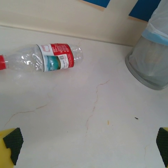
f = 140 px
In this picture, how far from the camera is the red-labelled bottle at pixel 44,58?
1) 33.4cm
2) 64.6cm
1) 33.4cm
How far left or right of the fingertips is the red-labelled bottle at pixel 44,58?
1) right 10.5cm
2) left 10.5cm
2) left 10.5cm
